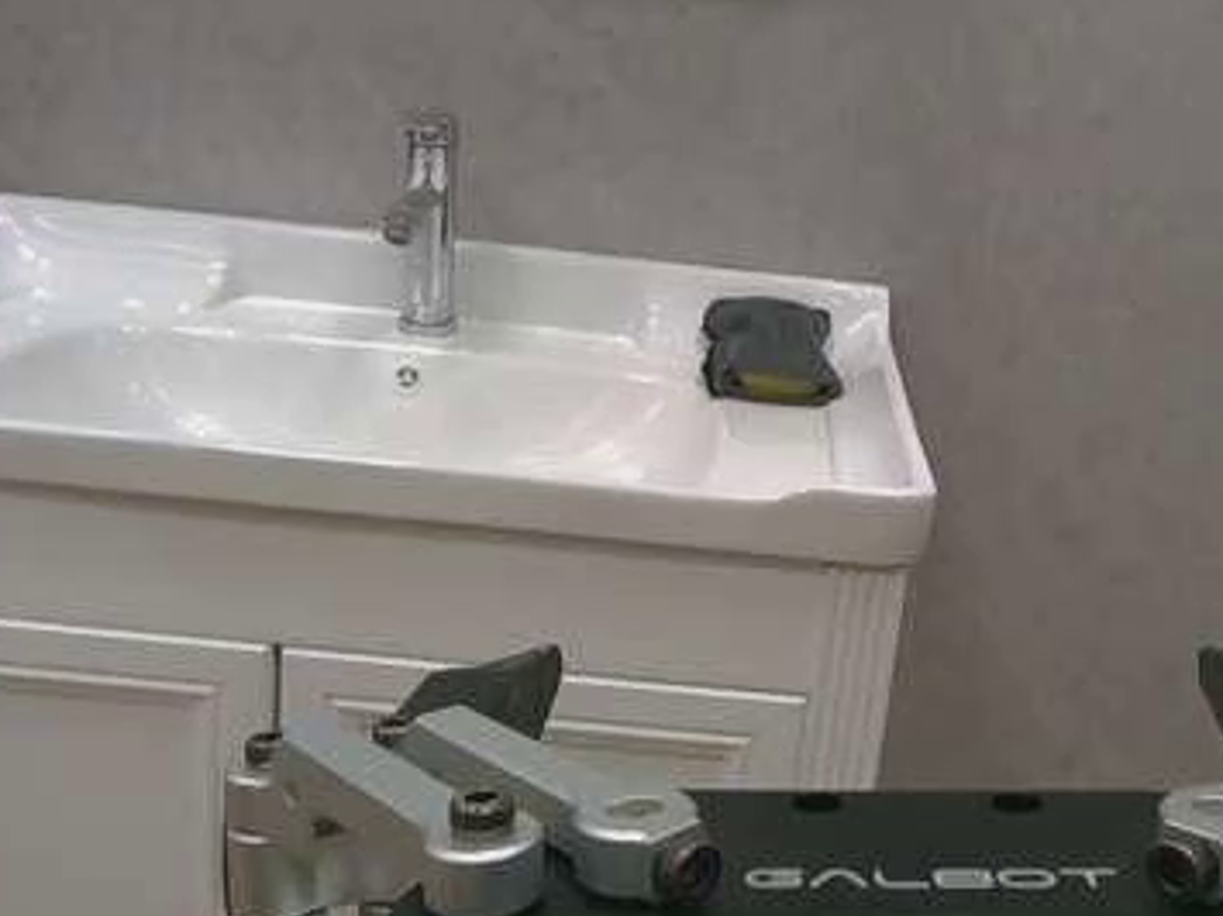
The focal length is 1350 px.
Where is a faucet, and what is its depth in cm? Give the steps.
Pixel: (415, 225)
Edge pixels: (418, 111), (418, 335)
Size in the image = 335 − 111 = 224 px
Physical size ≈ 18.8 cm
Distance = focal length × physical size / size in the image = 1350 × 18.8 / 224 = 113.3 cm
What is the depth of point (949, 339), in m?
1.20
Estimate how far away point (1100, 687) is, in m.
1.29
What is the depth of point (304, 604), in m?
0.77
